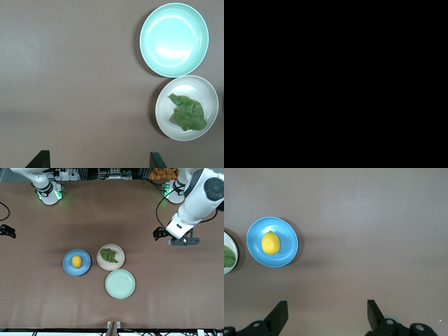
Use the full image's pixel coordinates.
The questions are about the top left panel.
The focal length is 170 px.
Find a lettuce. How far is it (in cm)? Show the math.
Position in the image: (187, 114)
Edge pixels: (185, 95), (191, 129)
Size in the image = √((191 − 185)² + (129 − 95)²) = 35 px
Actual size ≈ 10.6 cm
Distance from the camera = focal length × actual size / size in the image = 170 × 10.6 / 35 = 51.5 cm
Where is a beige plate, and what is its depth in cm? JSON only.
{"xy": [206, 92], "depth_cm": 51.0}
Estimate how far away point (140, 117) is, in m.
0.515
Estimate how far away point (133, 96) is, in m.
0.502
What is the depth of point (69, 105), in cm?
48.5
